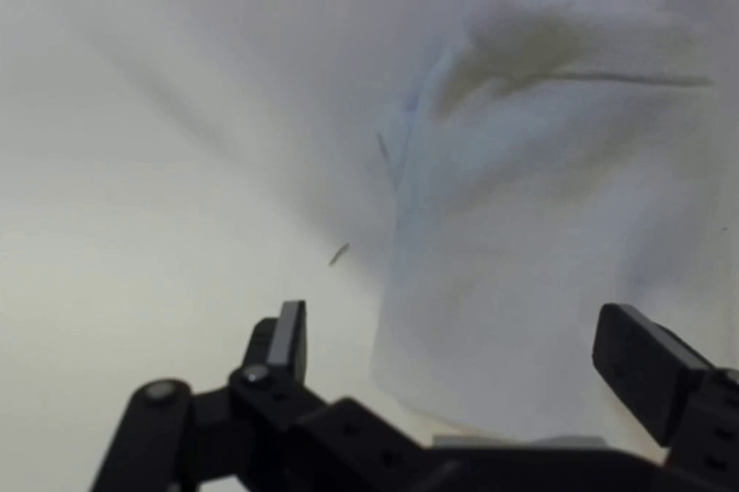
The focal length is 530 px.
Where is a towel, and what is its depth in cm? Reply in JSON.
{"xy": [565, 185], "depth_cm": 20.2}
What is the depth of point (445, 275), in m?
0.219
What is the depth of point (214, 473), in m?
0.113
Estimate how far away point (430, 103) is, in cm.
19.5
